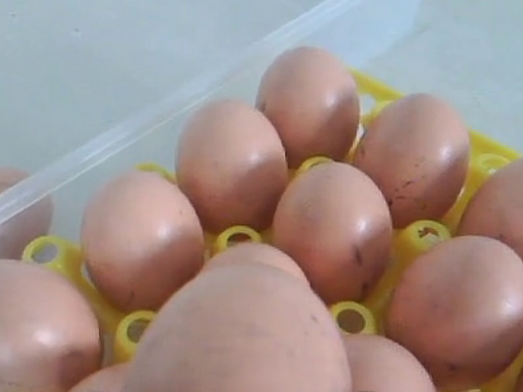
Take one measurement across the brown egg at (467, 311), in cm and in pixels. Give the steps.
Actual size: about 4.3 cm
Opposite edges: (415, 259), (514, 357)
Apparent size = sqrt((514 - 415)^2 + (357 - 259)^2) = 139 px
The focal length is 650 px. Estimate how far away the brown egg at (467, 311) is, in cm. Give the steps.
Distance = focal length * actual size / apparent size = 650 * 4.3 / 139 = 20.1 cm
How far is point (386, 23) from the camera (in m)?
0.372
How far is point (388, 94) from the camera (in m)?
0.284
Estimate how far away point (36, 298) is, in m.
0.195
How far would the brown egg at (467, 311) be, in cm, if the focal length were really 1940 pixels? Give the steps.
Distance = focal length * actual size / apparent size = 1940 * 4.3 / 139 = 60.0 cm
